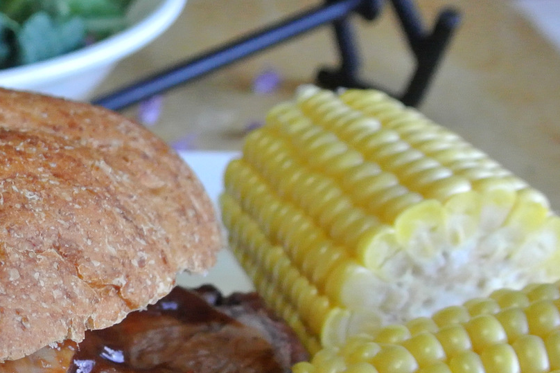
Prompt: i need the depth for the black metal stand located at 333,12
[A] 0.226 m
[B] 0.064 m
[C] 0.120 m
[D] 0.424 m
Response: [D] 0.424 m

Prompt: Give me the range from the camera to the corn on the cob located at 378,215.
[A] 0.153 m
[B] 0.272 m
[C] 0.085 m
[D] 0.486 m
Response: [B] 0.272 m

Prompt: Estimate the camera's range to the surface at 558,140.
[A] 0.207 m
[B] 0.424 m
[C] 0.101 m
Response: [B] 0.424 m

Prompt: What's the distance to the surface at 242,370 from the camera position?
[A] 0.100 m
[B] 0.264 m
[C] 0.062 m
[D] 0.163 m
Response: [B] 0.264 m

